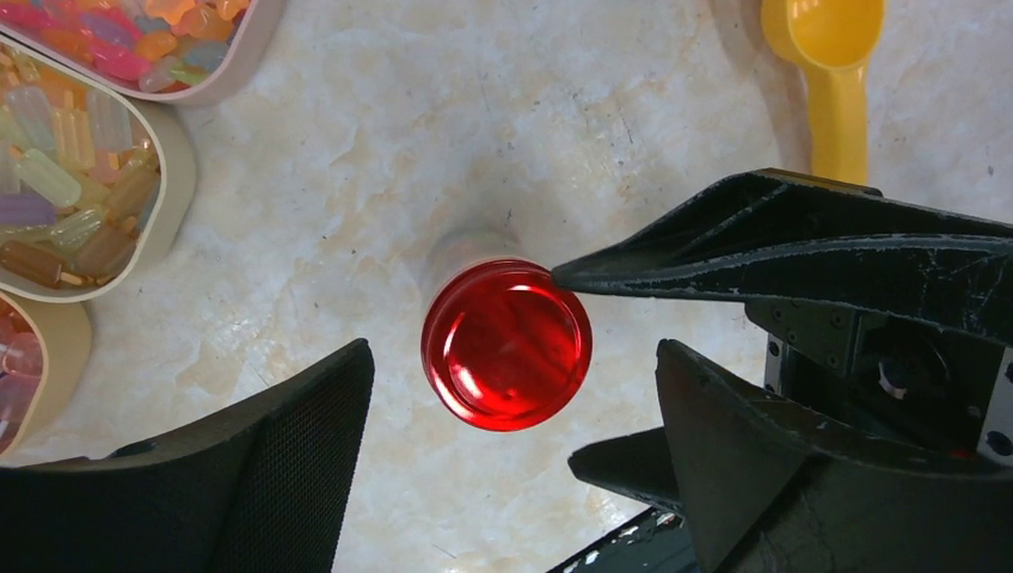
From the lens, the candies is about 0.240 metres away.
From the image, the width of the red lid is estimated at 0.064 metres.
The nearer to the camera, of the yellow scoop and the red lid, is the red lid.
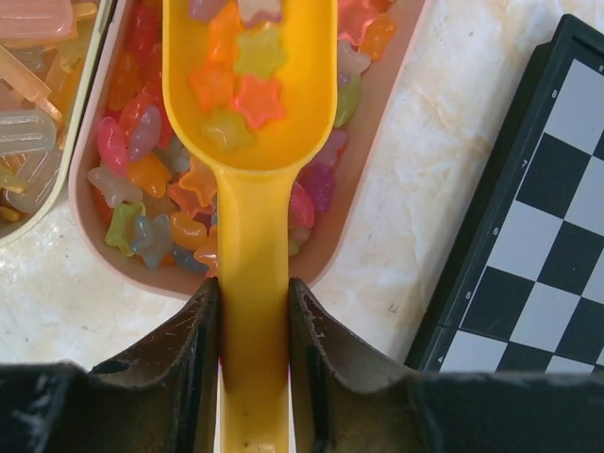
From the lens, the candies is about 0.154 metres away.
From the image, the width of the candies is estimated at 0.015 metres.
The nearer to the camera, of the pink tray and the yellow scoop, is the yellow scoop.
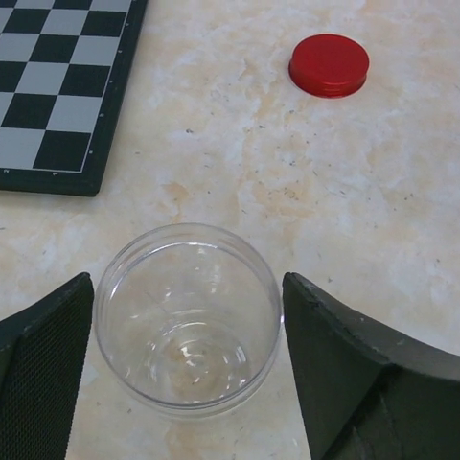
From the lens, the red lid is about 0.337 metres away.
